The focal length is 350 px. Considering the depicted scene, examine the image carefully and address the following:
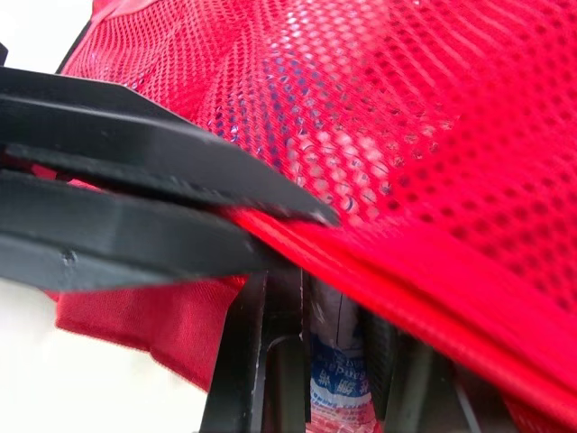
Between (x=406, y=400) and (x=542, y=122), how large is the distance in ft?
0.239

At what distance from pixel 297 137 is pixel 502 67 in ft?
0.174

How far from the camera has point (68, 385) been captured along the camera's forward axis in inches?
5.91

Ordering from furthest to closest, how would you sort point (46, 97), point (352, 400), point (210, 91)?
1. point (210, 91)
2. point (352, 400)
3. point (46, 97)

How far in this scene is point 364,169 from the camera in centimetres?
7.9

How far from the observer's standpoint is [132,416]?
0.129 meters

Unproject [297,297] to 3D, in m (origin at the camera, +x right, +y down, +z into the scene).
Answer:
(0.002, 0.015, 0.064)

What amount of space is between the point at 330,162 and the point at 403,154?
0.055 ft

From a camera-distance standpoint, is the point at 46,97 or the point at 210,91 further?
the point at 210,91

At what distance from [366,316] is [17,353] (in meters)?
0.184

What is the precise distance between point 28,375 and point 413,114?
19.7 centimetres

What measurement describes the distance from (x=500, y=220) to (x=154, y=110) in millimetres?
70

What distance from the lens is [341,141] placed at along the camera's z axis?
0.084 m

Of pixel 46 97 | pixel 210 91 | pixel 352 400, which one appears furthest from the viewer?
pixel 210 91

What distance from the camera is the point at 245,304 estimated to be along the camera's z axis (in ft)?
0.211

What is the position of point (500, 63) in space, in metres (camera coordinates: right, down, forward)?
(0.052, -0.037, 0.085)

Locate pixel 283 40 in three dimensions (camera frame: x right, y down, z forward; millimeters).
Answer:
(-1, -56, 112)

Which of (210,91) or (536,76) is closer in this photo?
(536,76)

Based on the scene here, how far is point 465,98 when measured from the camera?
8.4 centimetres

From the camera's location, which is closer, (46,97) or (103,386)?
(46,97)

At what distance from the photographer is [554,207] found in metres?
0.074

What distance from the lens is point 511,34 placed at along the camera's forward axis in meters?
0.087

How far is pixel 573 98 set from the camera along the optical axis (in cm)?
8.6
